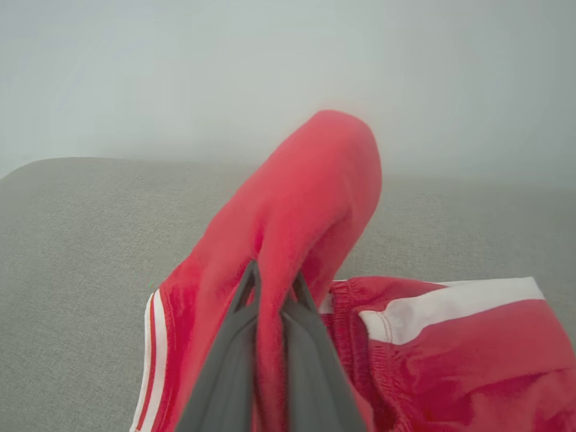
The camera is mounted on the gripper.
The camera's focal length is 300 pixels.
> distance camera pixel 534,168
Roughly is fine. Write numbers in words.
Forty-two centimetres.
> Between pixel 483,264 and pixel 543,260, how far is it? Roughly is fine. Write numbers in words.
Five centimetres.
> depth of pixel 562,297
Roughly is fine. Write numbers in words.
Twenty-five centimetres.
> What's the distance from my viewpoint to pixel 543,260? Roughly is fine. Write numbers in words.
Twenty-eight centimetres.
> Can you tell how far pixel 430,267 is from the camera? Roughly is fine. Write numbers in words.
Twenty-nine centimetres.
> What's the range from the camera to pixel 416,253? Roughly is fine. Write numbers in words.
Thirty-one centimetres.
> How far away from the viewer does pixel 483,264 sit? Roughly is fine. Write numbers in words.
Twenty-nine centimetres.
